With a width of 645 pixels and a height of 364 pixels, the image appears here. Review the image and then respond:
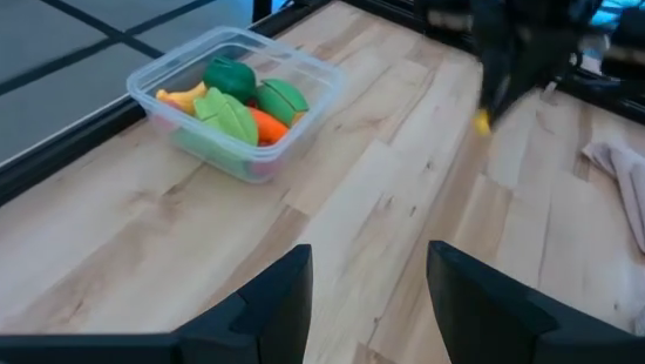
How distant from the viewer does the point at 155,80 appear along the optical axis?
386 millimetres

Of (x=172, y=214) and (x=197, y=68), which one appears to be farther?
(x=197, y=68)

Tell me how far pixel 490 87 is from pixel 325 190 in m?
0.187

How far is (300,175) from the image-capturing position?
41.0 centimetres

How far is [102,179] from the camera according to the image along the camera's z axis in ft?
1.204

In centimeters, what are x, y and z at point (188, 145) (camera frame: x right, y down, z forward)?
(-13.5, -3.7, 38.6)

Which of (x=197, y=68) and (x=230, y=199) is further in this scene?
(x=197, y=68)

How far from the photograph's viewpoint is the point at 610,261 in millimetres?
396

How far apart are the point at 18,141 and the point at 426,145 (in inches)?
63.98

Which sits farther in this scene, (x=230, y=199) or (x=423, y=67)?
(x=423, y=67)

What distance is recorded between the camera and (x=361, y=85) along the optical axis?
548 mm

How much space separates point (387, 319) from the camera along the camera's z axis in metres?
0.315

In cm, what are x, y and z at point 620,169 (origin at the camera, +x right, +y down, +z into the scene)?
(39.0, -1.6, 48.1)

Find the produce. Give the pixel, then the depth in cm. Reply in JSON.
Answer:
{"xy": [243, 96], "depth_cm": 40.6}

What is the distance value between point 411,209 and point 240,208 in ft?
0.578

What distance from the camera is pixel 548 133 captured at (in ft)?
1.781

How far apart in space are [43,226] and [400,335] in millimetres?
314

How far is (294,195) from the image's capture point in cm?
39.1
